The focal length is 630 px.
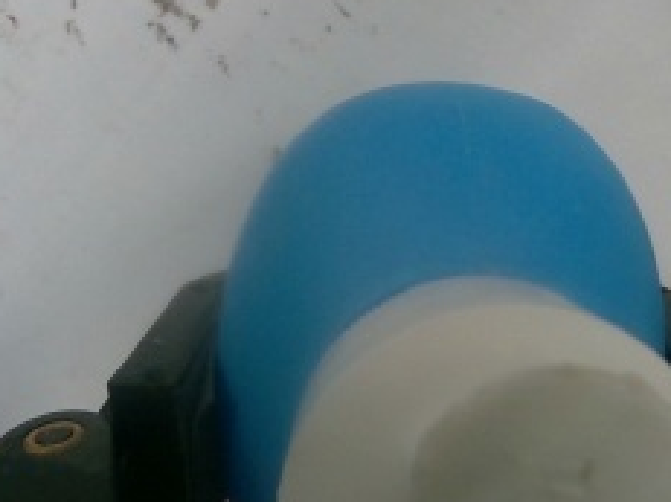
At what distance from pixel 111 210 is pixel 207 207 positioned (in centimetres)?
4.1

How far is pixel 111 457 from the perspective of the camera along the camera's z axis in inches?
2.68

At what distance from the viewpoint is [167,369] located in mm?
77

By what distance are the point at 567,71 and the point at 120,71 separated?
184 mm

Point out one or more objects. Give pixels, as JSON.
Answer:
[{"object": "bottle", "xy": [440, 239]}]

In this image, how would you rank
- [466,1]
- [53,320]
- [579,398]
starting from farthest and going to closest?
[53,320] → [466,1] → [579,398]

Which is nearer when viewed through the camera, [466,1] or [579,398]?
[579,398]

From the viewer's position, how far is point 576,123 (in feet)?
0.843

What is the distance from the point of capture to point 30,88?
26.5cm

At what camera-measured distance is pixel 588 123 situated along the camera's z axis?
0.862 ft

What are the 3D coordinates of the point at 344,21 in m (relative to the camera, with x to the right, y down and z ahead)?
(0.004, -0.093, 0.259)

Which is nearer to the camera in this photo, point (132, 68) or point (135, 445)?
point (135, 445)

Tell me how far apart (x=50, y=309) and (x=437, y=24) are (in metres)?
0.204

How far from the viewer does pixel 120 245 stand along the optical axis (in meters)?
0.273

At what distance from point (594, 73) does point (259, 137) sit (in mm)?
141

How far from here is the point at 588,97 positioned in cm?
26.1

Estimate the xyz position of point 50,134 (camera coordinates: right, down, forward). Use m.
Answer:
(-0.118, -0.048, 0.267)

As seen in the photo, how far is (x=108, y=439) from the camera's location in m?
0.070
